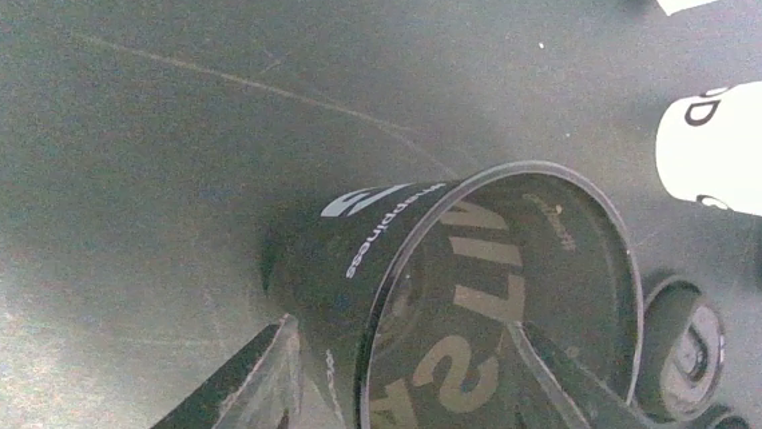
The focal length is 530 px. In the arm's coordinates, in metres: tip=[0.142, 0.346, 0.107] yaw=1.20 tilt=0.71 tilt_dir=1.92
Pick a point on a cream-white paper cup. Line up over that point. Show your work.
Cream-white paper cup: at (737, 147)
Spot straight below the gripper: (357, 327)
Error right in the image ≈ 0.236 m
Error up in the image ≈ 0.041 m
Image right, in the arm's axes = (cos(yaw), sin(yaw)) = (cos(1.20), sin(1.20)) = (0.362, 0.932)
Image up, in the arm's axes = (-sin(yaw), cos(yaw)) = (-0.932, 0.362)
Move = error right · image right + error up · image up = 0.236 · (0.362, 0.932) + 0.041 · (-0.932, 0.362) = (0.047, 0.235) m
New position = tip + move = (0.142, 0.346) + (0.047, 0.235) = (0.189, 0.581) m
Distance to move = √(0.047² + 0.235²) = 0.240 m
Lined up already (within 0.02 m)? 0.240 ≥ 0.02, so no
